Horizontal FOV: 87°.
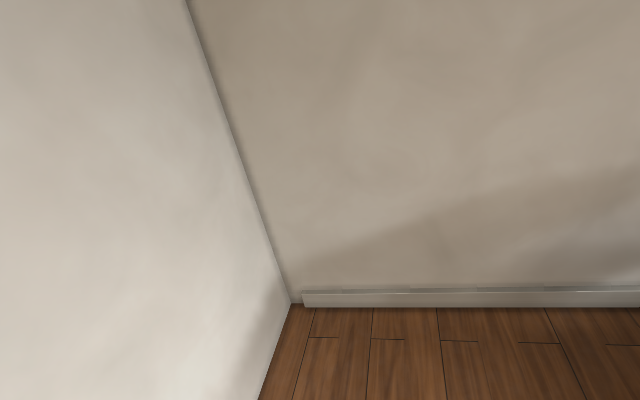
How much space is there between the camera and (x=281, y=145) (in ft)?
4.226

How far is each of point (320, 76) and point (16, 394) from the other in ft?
3.462

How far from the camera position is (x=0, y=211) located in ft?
1.836

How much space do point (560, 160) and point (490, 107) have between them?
302 mm

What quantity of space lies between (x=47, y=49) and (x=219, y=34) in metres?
0.570

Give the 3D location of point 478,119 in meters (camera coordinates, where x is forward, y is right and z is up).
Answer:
(1.102, 0.515, 0.261)

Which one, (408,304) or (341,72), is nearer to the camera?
(341,72)

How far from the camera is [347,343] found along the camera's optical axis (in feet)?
4.753

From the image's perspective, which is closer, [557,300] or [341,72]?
[341,72]

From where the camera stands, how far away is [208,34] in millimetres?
1133

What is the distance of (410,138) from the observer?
3.863 ft

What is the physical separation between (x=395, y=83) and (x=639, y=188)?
87.2cm

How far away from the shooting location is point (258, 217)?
4.788 ft

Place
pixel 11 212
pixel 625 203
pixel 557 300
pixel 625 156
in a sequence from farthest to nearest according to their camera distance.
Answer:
pixel 557 300 → pixel 625 203 → pixel 625 156 → pixel 11 212

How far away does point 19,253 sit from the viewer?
581 millimetres

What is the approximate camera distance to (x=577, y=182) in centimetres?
114.2

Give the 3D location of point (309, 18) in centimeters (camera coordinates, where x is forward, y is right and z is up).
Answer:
(104.9, -3.2, 56.1)

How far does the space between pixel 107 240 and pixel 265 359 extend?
90.8 centimetres

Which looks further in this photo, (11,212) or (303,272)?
(303,272)

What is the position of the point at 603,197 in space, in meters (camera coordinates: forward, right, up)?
(1.151, 0.961, 0.008)

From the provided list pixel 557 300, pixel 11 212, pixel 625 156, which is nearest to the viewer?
pixel 11 212

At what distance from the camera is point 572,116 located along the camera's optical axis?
1.044m

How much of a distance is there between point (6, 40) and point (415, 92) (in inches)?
39.21
